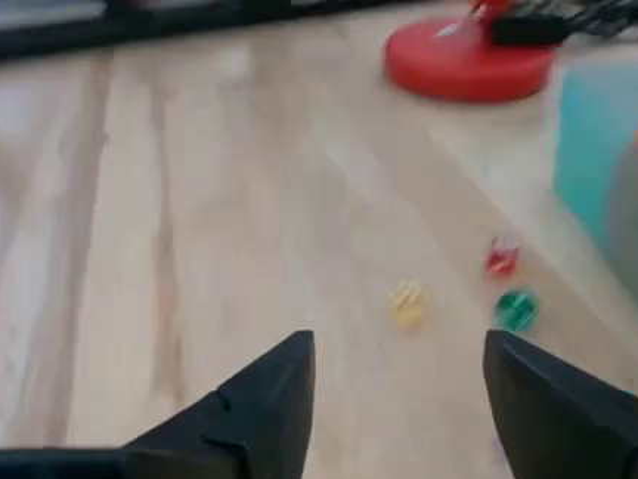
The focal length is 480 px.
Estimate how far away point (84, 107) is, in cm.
41.3
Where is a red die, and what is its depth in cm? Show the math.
Pixel: (505, 246)
Opposite edges: (497, 277), (507, 237)
Apparent size = √((507 − 497)² + (277 − 237)²) = 41 px
Physical size ≈ 2.1 cm
Depth = focal length × physical size ÷ apparent size = 480 × 2.1 ÷ 41 = 24.6 cm
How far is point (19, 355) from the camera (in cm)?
22.2
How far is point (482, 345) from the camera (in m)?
0.22
